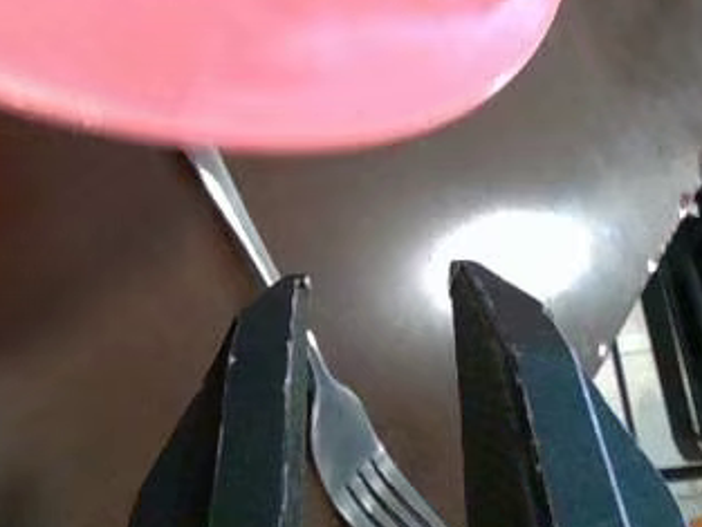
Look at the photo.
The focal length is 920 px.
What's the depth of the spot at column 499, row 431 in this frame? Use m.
I'd estimate 0.084 meters.
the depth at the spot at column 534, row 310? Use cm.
Its depth is about 9.6 centimeters.
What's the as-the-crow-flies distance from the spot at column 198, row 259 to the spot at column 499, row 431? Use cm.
It's about 11.2 centimeters.
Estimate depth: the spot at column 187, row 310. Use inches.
Close to 7.1 inches.
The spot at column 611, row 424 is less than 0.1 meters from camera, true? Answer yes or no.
yes
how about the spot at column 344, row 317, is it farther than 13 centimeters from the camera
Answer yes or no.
yes
